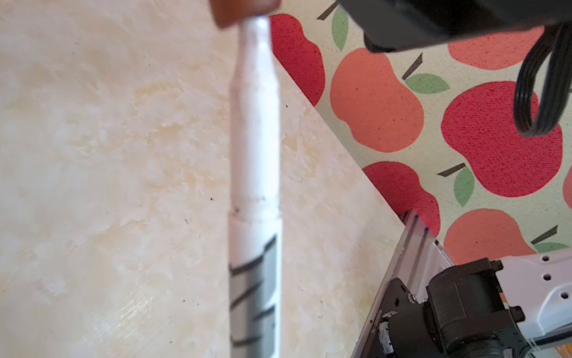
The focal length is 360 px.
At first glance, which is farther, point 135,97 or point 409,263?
point 409,263

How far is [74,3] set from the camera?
40.3 cm

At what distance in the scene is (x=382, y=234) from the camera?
1.960ft

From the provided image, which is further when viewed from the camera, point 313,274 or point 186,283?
point 313,274

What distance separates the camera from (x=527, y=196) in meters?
0.636

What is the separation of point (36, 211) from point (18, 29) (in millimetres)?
184

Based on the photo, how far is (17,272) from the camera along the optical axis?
229 millimetres

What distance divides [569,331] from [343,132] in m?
0.463

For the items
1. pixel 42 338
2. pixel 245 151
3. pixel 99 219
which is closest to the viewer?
pixel 245 151

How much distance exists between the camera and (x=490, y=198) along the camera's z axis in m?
0.660

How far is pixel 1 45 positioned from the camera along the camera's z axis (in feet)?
1.027

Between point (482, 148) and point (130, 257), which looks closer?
point (130, 257)

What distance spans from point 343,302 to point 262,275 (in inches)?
15.97

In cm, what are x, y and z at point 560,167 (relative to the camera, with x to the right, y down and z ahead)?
(41.6, -1.4, 60.5)

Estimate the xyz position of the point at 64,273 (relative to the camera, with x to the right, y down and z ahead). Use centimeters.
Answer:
(-16.3, 6.5, 25.0)

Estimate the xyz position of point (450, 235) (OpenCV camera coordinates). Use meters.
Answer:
(0.303, 0.101, 0.709)

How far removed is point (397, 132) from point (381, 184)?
0.100m

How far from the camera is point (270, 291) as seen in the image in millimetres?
66

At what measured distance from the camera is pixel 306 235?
46.4cm

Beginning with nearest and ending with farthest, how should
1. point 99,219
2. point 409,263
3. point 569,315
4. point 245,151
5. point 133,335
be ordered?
point 245,151
point 133,335
point 99,219
point 569,315
point 409,263

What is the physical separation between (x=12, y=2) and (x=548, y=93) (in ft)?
1.426

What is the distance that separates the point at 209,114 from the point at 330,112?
1.085ft

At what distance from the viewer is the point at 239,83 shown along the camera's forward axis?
5.8 centimetres
